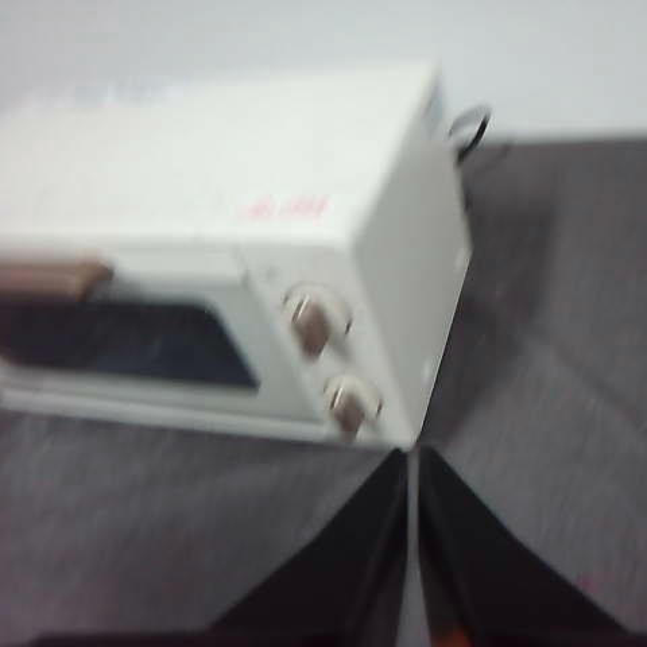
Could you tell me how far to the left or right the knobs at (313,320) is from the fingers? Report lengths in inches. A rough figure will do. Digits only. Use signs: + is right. -2
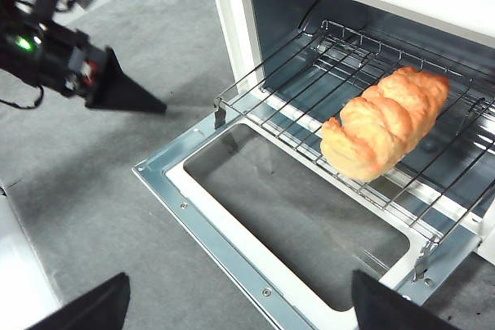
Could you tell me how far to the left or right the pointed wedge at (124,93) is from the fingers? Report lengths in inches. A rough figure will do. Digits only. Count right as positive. -5
